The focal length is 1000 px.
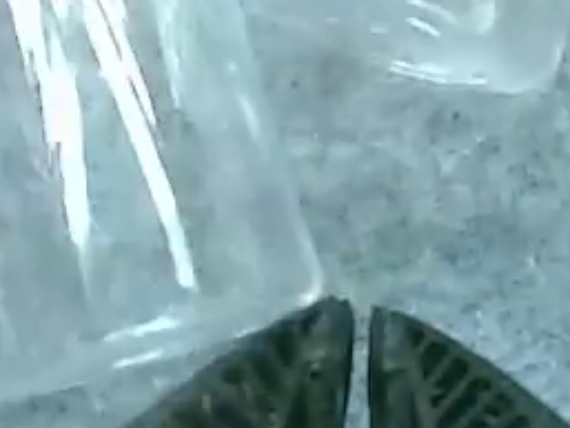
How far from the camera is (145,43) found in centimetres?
14.6

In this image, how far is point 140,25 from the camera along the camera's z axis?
147mm

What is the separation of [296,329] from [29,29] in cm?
6.2

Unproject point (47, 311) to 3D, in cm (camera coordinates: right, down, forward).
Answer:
(-3.2, 1.3, 14.6)

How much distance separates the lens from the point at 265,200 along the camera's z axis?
0.464 feet

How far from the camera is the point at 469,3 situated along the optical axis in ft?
0.45

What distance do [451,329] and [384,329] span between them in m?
0.02

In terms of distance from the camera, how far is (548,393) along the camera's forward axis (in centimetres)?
13.3

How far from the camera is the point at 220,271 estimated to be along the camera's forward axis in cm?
14.2

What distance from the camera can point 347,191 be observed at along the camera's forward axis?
13.9 cm

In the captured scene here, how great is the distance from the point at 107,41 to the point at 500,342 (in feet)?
0.23

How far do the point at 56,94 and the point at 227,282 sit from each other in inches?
1.45

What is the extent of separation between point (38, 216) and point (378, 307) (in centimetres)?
4.9

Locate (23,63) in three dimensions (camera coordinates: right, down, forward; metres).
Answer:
(-0.037, -0.022, 0.149)

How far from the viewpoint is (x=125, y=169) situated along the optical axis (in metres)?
0.14

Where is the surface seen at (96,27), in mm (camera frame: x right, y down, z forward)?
(-27, -27, 148)

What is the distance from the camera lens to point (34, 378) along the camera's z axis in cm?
14.5
